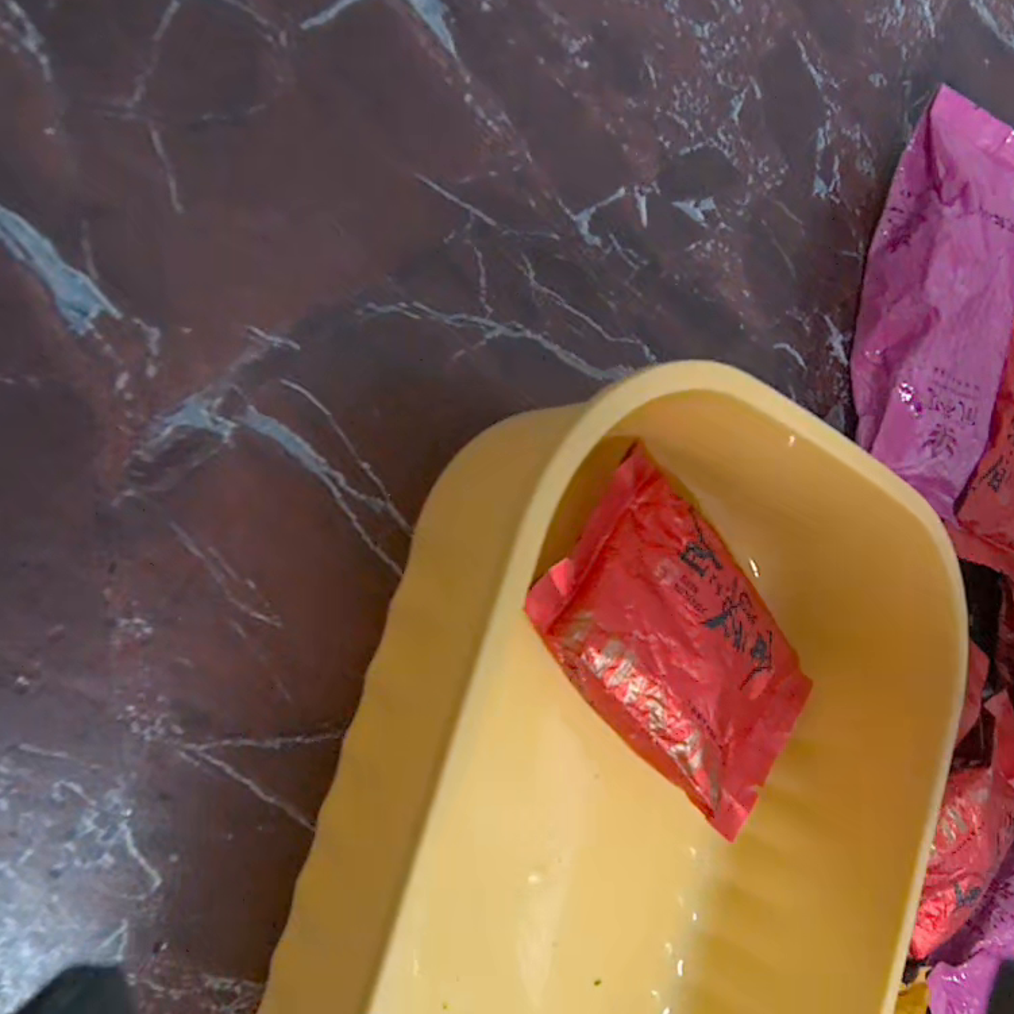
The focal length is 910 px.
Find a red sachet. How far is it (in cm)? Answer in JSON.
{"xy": [671, 650], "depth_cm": 23.4}
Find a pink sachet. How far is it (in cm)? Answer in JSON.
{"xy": [951, 239], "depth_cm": 30.4}
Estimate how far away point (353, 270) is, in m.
0.211
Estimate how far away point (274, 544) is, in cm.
20.4
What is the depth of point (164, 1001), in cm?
19.6
